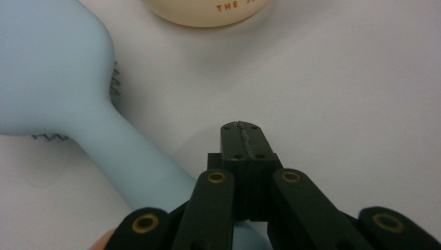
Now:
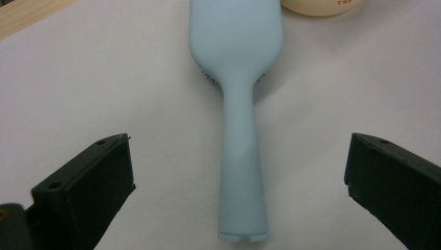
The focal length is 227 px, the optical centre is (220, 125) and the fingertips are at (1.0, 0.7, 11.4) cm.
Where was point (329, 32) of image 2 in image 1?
[221, 49]
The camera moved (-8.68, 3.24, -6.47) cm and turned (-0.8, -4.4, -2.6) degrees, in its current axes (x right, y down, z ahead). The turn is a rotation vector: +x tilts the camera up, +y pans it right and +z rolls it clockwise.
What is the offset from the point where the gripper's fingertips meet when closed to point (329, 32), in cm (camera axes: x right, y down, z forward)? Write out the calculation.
Same point in image 1: (221, 49)
Lens distortion: small
With the camera's turn undone = (221, 49) rotated by (0.8, 4.4, 2.6) degrees = (242, 46)
Disparity in x = 242 - 329 = -87 px
Pixels from centre = 242 - 220 = 22 px
Depth = (focal length * move right - pixels from centre * move ahead) / disparity = (227 * (-8.68) - 22 * (-6.47)) / (-87) = (-1970.36 - (-142.34)) / (-87) = -1828.02 / (-87) = 21.0 cm
Right of the camera = (x - centre x) * depth / focal length = (329 - 220) * 21.0 / 227 = 10.1 cm
Down from the camera = (y - centre y) * depth / focal length = (32 - 125) * 21.0 / 227 = -8.6 cm
Offset = (right, down, depth) - fingertips = (10.1, -8.6, 21.0) - (1.0, 0.7, 11.4) = (9.1, -9.3, 9.6) cm
Is that point where the fingertips would close? no
